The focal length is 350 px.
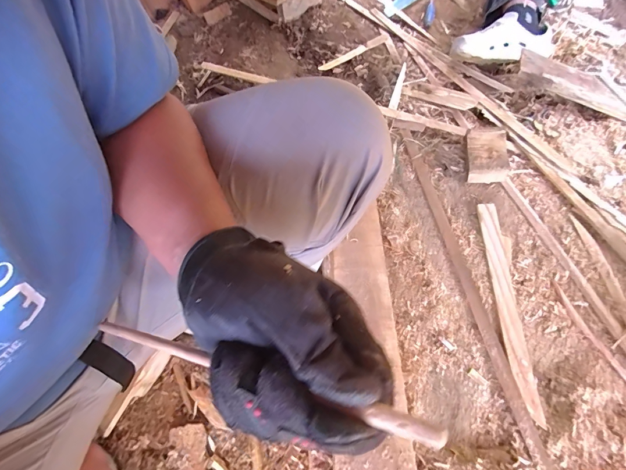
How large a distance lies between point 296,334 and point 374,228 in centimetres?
56.3

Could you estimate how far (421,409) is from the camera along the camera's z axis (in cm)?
60.7

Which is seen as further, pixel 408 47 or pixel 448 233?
pixel 408 47

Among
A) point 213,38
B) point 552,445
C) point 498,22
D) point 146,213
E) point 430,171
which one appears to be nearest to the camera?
point 146,213

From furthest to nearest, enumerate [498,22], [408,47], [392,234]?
[408,47] → [498,22] → [392,234]

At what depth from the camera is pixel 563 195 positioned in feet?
2.55

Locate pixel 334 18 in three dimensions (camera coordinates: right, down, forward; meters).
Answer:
(0.071, -0.705, 1.142)

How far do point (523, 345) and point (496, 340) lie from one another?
0.05m

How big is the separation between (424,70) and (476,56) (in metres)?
0.13

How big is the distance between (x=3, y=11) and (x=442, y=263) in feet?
2.34

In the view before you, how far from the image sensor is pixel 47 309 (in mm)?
242

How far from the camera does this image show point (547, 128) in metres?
0.87

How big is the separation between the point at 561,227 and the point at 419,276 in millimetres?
331

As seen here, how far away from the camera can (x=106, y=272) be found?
1.016 feet

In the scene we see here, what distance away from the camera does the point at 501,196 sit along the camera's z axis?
79.4cm

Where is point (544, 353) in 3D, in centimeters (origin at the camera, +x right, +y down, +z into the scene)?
(42.7, 21.8, 64.7)

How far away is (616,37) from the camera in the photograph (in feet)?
3.44

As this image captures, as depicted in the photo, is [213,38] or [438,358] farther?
[213,38]

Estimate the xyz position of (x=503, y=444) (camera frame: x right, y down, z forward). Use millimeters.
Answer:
(315, 346, 580)

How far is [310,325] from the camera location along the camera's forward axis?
17.5 cm

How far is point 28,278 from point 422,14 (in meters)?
1.30

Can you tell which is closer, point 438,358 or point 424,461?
point 424,461

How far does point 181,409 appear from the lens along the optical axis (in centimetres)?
60.7
